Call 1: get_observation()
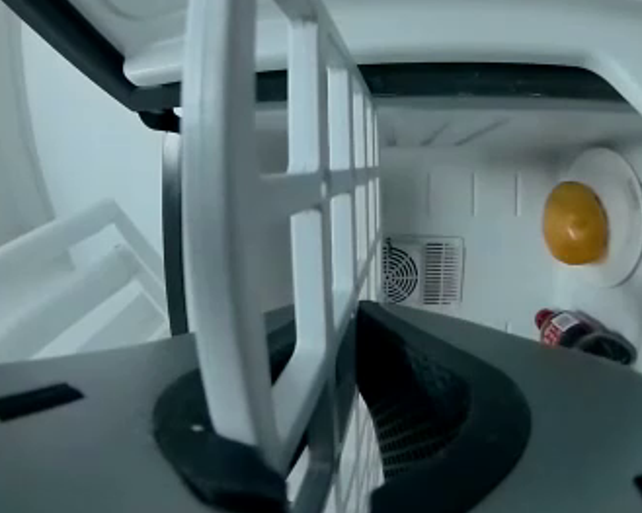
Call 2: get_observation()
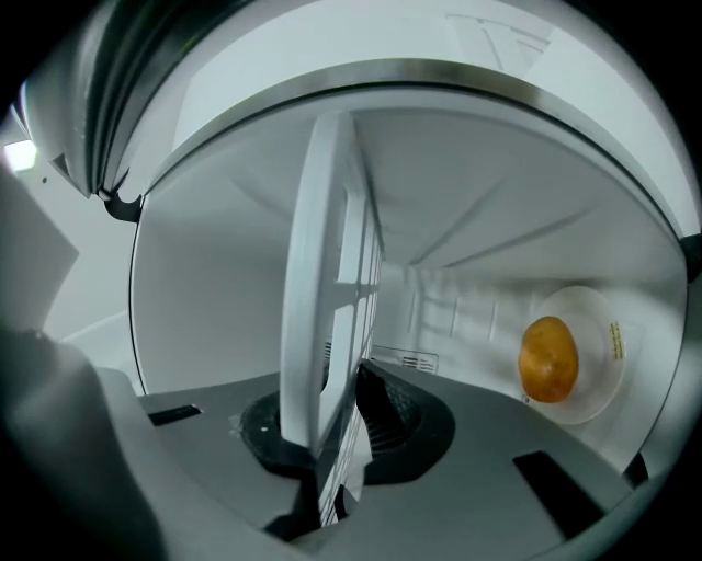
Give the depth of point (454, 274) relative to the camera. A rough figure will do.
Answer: approximately 8 in
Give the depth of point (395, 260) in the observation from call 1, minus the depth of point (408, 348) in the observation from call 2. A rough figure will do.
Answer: 7 in
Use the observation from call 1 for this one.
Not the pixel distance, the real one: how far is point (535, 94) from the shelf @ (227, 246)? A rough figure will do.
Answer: approximately 5 in
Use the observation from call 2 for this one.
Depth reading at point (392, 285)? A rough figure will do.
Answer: approximately 9 in
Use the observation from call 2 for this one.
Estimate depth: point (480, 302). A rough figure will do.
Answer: approximately 8 in
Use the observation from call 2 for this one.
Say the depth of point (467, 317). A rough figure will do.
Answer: approximately 8 in
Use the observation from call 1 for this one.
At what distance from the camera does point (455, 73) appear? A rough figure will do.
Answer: approximately 4 in
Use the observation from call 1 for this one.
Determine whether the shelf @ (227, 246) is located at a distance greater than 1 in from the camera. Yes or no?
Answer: yes
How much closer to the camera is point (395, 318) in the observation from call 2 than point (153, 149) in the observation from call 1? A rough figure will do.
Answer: 21 in
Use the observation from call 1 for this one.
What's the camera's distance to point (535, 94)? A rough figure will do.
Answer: approximately 4 in
